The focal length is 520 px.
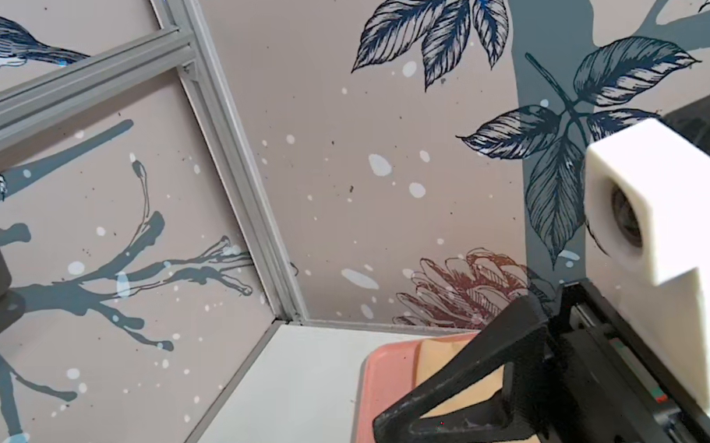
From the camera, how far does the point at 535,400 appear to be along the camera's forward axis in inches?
7.45

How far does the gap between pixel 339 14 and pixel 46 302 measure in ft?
1.483

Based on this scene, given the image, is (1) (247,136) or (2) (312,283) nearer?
(1) (247,136)

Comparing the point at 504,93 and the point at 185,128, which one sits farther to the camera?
the point at 185,128

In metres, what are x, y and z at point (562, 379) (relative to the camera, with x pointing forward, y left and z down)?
(0.182, -0.078, 0.055)

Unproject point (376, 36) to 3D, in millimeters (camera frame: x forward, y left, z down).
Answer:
(679, -34, -205)

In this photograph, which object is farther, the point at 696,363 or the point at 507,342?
the point at 507,342

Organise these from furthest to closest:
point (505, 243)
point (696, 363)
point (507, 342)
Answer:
point (505, 243), point (507, 342), point (696, 363)

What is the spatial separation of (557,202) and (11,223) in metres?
0.620

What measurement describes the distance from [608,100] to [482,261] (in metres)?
0.276

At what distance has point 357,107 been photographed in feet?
2.413

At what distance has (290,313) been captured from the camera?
37.86 inches

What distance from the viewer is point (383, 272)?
0.856m

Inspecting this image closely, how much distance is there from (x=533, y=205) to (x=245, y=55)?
0.424 m

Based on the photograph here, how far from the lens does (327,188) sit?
2.678 ft

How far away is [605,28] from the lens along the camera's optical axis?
56.9 centimetres

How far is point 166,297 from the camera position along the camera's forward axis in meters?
0.778

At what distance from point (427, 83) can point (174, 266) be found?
426 millimetres

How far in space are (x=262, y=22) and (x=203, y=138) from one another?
198 mm

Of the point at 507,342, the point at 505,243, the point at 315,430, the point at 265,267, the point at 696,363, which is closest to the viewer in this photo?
the point at 696,363

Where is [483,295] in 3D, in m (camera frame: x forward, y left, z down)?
(0.799, -0.205, 0.110)

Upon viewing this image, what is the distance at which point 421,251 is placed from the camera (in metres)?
0.807

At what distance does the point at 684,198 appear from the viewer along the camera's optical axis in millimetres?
113
